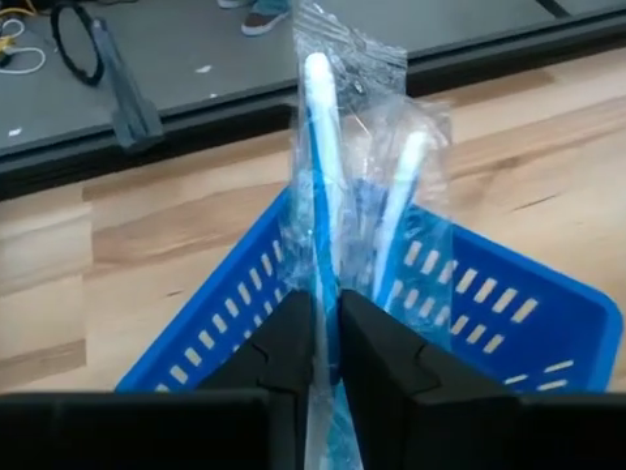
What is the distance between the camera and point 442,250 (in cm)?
14.9

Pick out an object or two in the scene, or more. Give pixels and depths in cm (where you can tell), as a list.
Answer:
- clear-wrapped toothbrush [314, 156]
- blue bin [518, 313]: 15.2 cm

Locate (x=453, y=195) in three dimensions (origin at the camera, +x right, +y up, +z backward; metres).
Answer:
(0.074, 0.021, -0.229)

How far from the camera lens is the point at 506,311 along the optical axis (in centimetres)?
15.2

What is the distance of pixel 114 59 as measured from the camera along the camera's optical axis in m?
0.220

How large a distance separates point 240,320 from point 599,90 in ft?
0.875

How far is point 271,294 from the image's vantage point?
0.165 metres

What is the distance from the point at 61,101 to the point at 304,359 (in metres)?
1.780

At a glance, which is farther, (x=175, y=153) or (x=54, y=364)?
(x=175, y=153)

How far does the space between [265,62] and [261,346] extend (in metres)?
1.710

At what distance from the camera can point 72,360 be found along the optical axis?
0.178m

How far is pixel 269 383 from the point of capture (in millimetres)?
61

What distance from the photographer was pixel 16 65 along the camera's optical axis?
1605 mm

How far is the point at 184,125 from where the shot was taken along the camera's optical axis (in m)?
0.234

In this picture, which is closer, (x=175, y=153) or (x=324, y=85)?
(x=324, y=85)

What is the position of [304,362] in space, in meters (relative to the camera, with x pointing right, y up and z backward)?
(-0.002, -0.022, -0.073)

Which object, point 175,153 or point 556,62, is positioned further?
point 556,62
